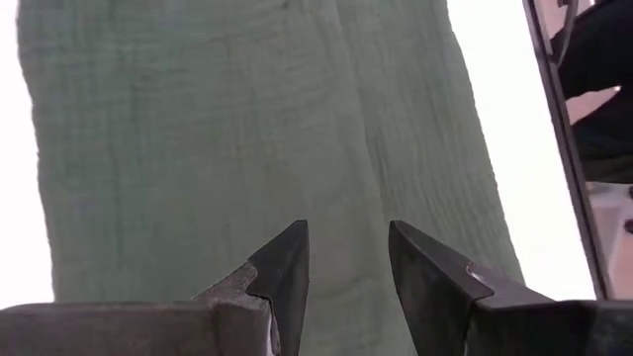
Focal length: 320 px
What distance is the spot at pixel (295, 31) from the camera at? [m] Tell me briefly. It's 0.195 meters away.
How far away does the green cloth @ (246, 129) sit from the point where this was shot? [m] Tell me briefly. It's about 0.183 meters away.
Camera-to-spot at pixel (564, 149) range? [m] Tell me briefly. It's roughly 0.250 meters from the lens.
